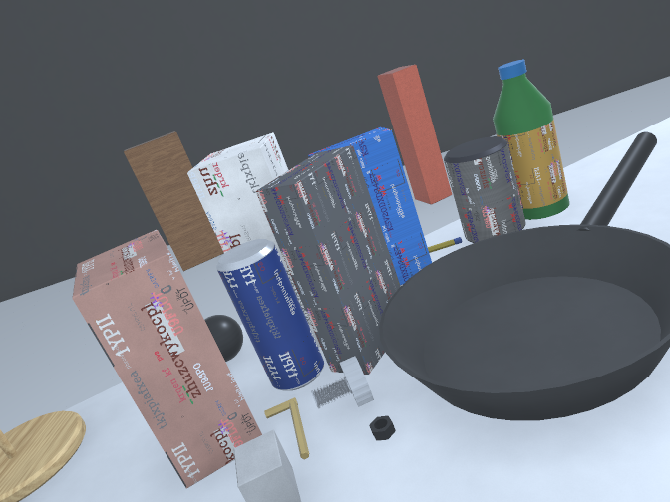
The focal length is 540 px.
Operator: distance camera the box @ (334, 253)
Robot: In this image, the depth of the box @ (334, 253) is roughly 0.442 m.
Operator: If you measured straight from the block @ (265, 471) to the box @ (334, 253) with a ruler, what would you get?
Robot: As the crow flies, the block @ (265, 471) to the box @ (334, 253) is 0.174 m.
Operator: Which one is less deep in the scene, the can @ (485, 188) or the block @ (265, 471)?
Robot: Comparing the can @ (485, 188) and the block @ (265, 471), the smaller distance from the camera belongs to the block.
Operator: Estimate the distance from the camera to the spot at (543, 228).
Robot: Along the camera's viewing axis, the spot at (543, 228) is 0.510 m out.
Operator: Compute the depth of the spot at (286, 325) in camera coordinates.
Robot: Looking through the camera, the spot at (286, 325) is about 0.465 m away.
Operator: Camera-to-spot at (159, 438) range?
Robot: The image puts the spot at (159, 438) at a depth of 0.402 m.
Operator: Work out how far the spot at (637, 265) is from the camera's viewpoint.
Robot: The camera is separated from the spot at (637, 265) by 0.437 m.
